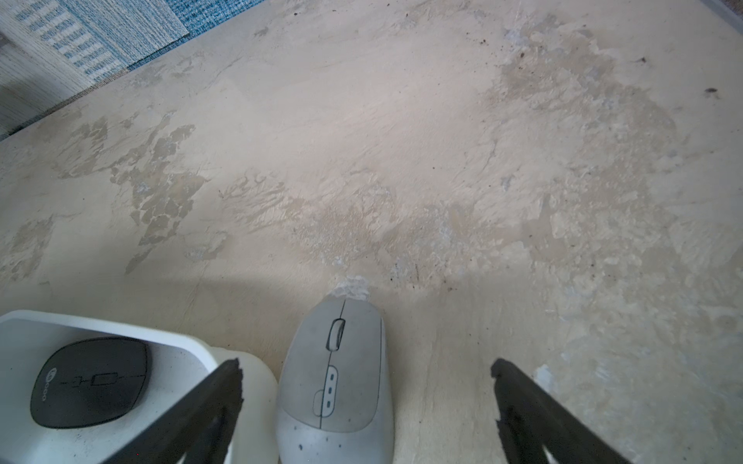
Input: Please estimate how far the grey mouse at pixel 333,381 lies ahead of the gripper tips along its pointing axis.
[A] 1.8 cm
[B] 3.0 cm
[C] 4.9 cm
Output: B
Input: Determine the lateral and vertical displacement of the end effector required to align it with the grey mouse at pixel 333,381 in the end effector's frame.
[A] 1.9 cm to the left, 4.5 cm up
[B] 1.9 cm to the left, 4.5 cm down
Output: B
